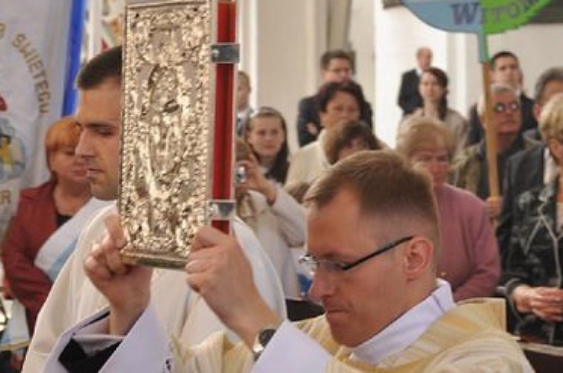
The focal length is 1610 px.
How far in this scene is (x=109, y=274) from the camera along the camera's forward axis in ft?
9.19

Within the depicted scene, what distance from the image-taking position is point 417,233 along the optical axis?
107 inches

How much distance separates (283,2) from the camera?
1259cm

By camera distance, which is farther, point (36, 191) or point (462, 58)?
point (462, 58)

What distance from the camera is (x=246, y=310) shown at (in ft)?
8.30

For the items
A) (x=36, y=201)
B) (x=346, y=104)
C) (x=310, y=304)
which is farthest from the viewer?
(x=346, y=104)

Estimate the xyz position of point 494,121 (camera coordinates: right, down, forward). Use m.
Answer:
(1.05, -0.32, 7.94)

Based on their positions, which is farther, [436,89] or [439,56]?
[439,56]

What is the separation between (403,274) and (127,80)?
590mm

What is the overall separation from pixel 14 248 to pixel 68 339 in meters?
3.60

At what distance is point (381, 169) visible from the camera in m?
2.74

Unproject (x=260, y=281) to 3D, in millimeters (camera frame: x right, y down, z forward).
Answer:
(-45, 200, 3396)

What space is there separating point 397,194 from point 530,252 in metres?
3.16

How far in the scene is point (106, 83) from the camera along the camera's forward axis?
339 cm

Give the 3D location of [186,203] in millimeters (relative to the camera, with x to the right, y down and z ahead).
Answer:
(-156, 27, 2638)

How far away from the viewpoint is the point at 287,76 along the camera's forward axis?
1273cm

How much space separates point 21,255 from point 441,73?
180 inches

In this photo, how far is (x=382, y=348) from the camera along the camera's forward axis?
276 cm

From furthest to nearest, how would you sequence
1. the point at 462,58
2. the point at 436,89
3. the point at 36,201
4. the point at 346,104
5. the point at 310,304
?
1. the point at 462,58
2. the point at 436,89
3. the point at 346,104
4. the point at 36,201
5. the point at 310,304

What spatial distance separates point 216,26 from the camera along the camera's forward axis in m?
2.61

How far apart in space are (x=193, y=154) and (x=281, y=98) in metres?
10.2

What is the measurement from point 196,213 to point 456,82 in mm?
13301

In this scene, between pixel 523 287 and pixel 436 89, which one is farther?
pixel 436 89
